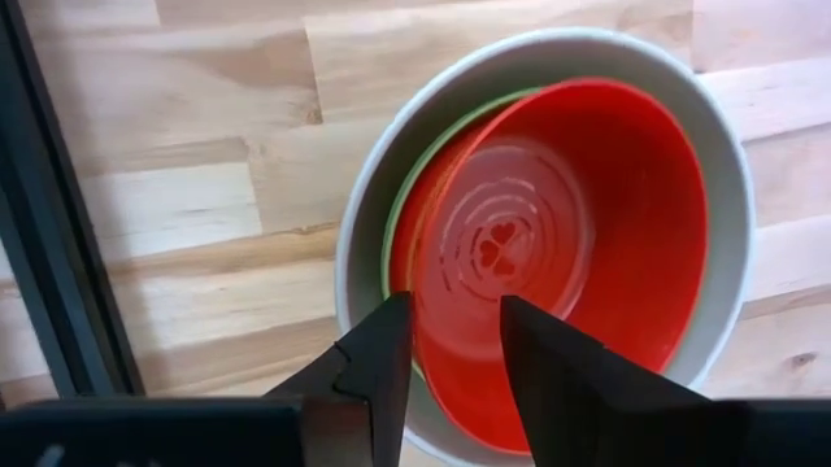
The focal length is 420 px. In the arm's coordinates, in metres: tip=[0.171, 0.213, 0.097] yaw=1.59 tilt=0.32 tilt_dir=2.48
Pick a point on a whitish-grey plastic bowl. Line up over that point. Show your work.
Whitish-grey plastic bowl: pixel (721, 155)
Where the gripper would land: (398, 254)
Gap right in the picture: about 0.118 m
Gap up in the picture: about 0.046 m
Picture right, in the arm's axes = (cos(yaw), sin(yaw)) = (cos(1.59), sin(1.59)) = (-0.019, 1.000)
Picture up, in the arm's axes = (-sin(yaw), cos(yaw)) = (-1.000, -0.019)
Move = gap right * picture right + gap up * picture up = 0.118 * (-0.019, 1.000) + 0.046 * (-1.000, -0.019) = (-0.048, 0.117) m
Goal = tip + move = (0.171, 0.213) + (-0.048, 0.117) = (0.123, 0.330) m
Length of the move = sqrt((-0.048)^2 + 0.117^2) = 0.126 m
Lined up to begin with (within 0.02 m)? 0.126 >= 0.02, so no
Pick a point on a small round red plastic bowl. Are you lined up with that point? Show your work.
Small round red plastic bowl: pixel (558, 247)
Where the gripper would land: (398, 254)
Gap right in the picture: about 0.064 m
Gap up in the picture: about 0.007 m
Picture right, in the arm's axes = (cos(yaw), sin(yaw)) = (cos(1.59), sin(1.59)) = (-0.019, 1.000)
Picture up, in the arm's axes = (-sin(yaw), cos(yaw)) = (-1.000, -0.019)
Move = gap right * picture right + gap up * picture up = 0.064 * (-0.019, 1.000) + 0.007 * (-1.000, -0.019) = (-0.008, 0.064) m
Goal = tip + move = (0.171, 0.213) + (-0.008, 0.064) = (0.163, 0.277) m
Length of the move = sqrt((-0.008)^2 + 0.064^2) = 0.064 m
Lined up (within 0.02 m)? 0.064 >= 0.02, so no
